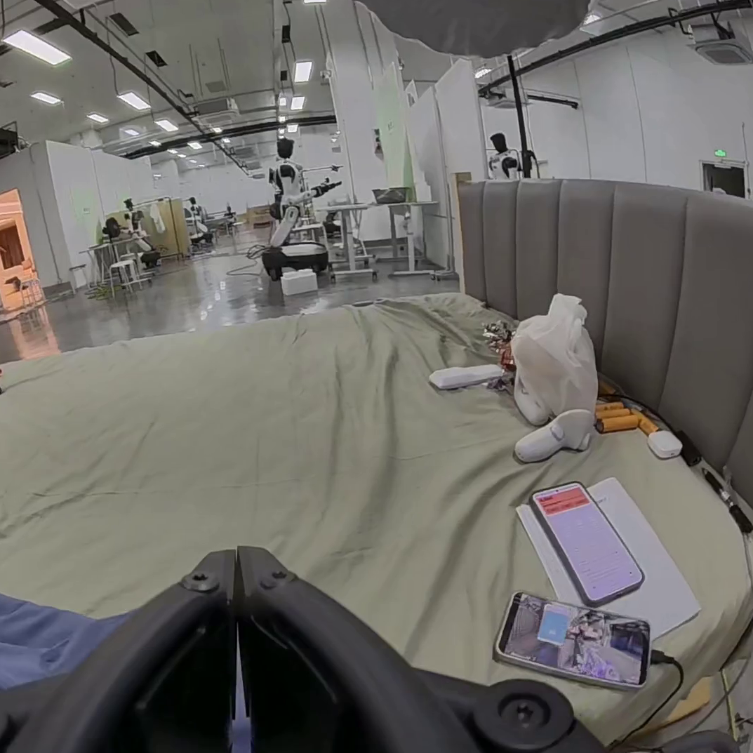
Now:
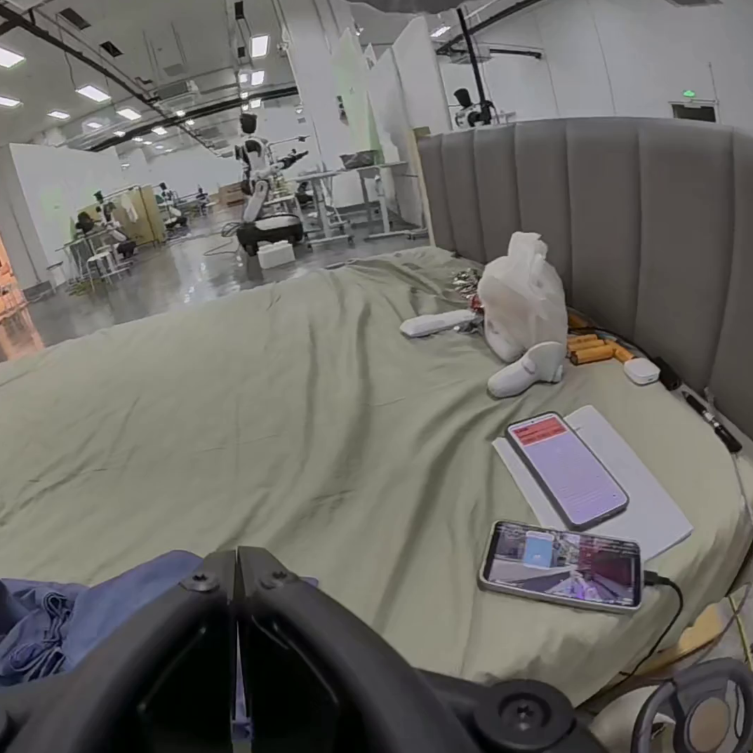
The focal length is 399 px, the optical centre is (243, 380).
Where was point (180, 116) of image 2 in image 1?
[217, 133]
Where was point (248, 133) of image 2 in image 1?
[283, 158]
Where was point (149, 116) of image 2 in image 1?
[186, 129]
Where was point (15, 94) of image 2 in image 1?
[56, 92]
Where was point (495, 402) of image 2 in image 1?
[521, 467]
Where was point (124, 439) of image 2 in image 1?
[138, 464]
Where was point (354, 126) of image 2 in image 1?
[389, 161]
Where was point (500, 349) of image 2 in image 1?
[528, 411]
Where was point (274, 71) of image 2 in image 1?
[314, 97]
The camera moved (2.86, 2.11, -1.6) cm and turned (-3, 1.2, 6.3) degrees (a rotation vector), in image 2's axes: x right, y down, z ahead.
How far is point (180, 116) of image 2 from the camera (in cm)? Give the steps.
In image 1: (217, 133)
Lens distortion: too large to triangulate
Depth ≈ 641.3 cm
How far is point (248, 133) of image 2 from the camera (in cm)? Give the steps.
In image 1: (283, 158)
Lens distortion: too large to triangulate
Depth ≈ 371.4 cm
